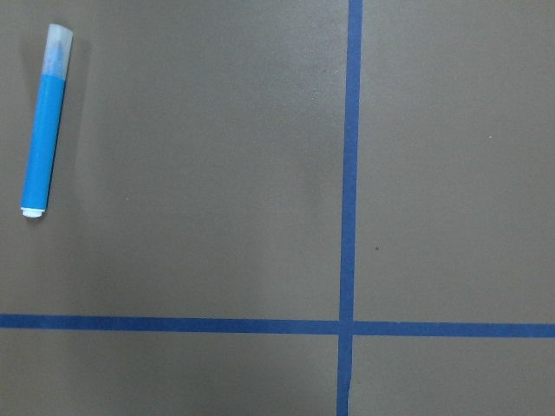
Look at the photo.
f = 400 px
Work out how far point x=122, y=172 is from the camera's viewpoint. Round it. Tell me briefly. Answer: Close to 11 inches.
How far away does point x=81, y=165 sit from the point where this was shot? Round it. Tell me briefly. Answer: About 11 inches.
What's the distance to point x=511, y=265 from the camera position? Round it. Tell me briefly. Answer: It's 11 inches away.
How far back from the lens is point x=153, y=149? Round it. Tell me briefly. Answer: 11 inches, roughly.
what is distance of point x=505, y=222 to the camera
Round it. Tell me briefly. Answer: That's 11 inches.
